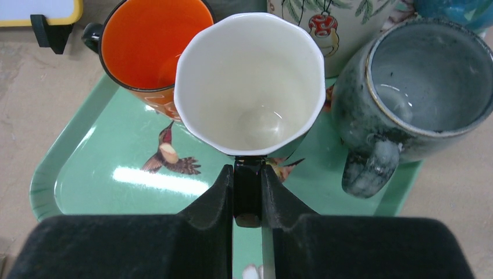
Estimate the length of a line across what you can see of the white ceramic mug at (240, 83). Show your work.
Physical size ≈ 8.0 cm
Edges: (176, 82), (324, 86)
Apparent size = √((324 - 176)² + (86 - 82)²) = 148 px
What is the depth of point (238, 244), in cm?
22.6
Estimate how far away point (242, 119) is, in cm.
18.6
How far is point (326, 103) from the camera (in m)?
0.245
